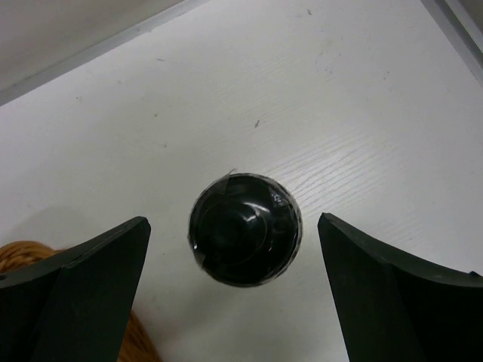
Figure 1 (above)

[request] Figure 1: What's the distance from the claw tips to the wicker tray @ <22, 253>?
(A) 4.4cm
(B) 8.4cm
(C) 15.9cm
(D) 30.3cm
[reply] C
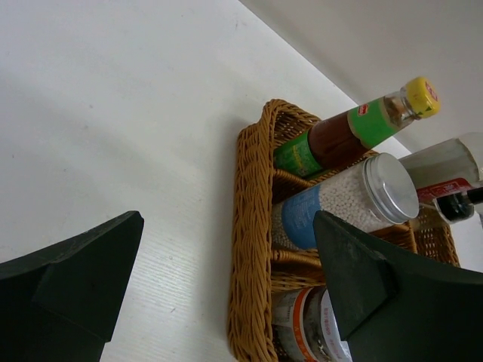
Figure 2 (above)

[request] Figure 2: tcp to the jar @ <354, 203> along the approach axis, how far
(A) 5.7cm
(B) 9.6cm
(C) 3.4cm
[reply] A
